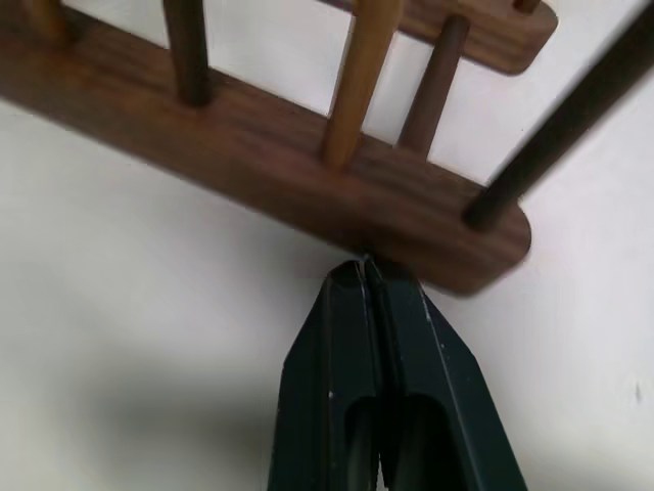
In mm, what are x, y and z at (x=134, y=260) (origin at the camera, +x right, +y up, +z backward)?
(-46, -4, -98)

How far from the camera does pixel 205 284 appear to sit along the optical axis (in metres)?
0.098

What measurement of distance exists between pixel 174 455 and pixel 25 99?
9.8 centimetres

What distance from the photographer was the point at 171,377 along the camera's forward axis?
0.088 meters

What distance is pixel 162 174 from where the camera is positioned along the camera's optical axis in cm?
10.7

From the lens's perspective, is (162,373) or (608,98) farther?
(162,373)

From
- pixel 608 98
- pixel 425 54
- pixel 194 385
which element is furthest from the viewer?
pixel 425 54

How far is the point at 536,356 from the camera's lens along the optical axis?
102 millimetres

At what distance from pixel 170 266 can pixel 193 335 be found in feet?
0.060

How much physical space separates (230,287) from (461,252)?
55 mm

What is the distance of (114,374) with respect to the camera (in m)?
0.086

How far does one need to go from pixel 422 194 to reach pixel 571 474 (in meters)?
0.073

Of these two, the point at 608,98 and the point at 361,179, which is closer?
the point at 608,98

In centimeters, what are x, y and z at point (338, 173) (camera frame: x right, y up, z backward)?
(0.4, 1.7, -9.3)

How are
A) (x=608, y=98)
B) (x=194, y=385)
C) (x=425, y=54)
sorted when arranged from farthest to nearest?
(x=425, y=54) → (x=194, y=385) → (x=608, y=98)

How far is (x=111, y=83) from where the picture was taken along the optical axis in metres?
0.098

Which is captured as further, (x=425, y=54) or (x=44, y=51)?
(x=425, y=54)

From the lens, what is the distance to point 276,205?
0.339ft

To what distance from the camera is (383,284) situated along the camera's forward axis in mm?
74

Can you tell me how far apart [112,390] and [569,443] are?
4.14 inches

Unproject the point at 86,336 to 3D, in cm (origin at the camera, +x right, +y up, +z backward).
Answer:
(-5.3, -2.0, -8.9)

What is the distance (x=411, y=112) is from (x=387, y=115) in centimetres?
1.7

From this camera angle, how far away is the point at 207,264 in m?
0.100
